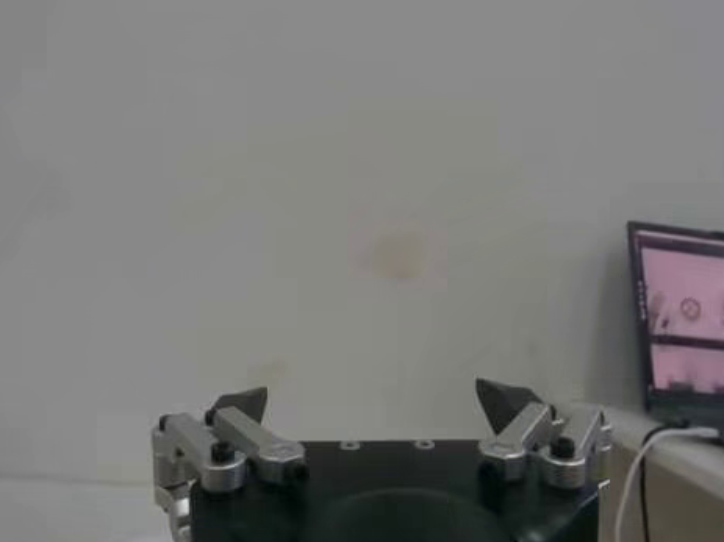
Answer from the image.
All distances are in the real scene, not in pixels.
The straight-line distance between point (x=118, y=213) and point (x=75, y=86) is 16.9 cm.
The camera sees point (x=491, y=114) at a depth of 74.6 cm.
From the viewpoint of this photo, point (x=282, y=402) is 68.1 cm away.
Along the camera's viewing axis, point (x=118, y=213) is 64.9 cm out.
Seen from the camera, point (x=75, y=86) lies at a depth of 64.4 cm.
